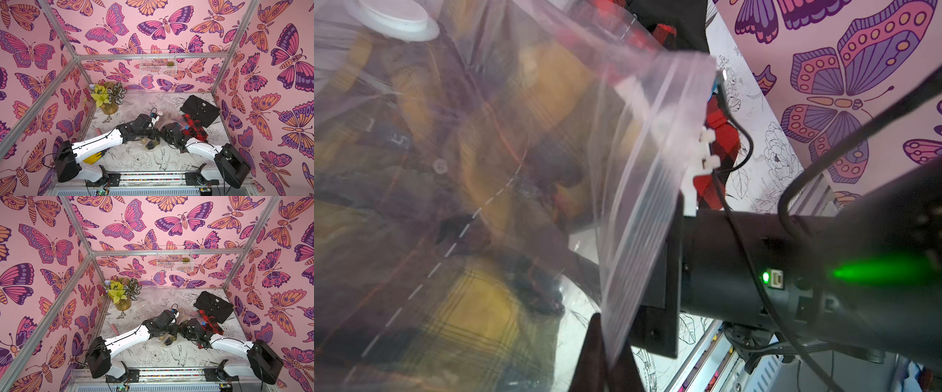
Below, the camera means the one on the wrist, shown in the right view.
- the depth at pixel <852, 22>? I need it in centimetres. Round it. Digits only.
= 40
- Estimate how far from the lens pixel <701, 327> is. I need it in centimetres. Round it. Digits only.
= 32
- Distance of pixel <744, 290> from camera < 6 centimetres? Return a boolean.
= False
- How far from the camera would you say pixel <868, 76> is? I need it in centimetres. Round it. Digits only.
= 42
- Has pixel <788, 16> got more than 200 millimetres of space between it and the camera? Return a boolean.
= True
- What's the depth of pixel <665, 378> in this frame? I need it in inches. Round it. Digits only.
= 11
